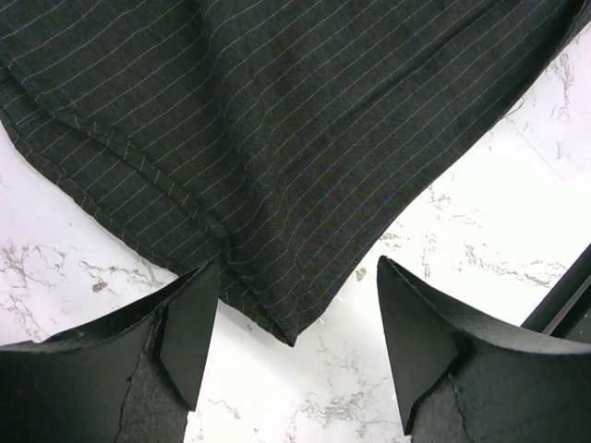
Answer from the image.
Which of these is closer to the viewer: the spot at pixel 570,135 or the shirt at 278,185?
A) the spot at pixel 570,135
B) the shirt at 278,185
B) the shirt at 278,185
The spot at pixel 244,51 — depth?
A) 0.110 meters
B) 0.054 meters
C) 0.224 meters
C) 0.224 meters
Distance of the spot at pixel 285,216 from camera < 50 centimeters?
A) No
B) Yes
B) Yes
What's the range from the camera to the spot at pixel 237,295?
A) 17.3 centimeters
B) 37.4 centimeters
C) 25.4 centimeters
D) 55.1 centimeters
C) 25.4 centimeters
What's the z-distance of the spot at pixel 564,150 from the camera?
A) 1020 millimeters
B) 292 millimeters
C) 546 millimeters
B) 292 millimeters
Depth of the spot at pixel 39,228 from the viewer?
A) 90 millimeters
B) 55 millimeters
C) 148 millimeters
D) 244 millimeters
D) 244 millimeters
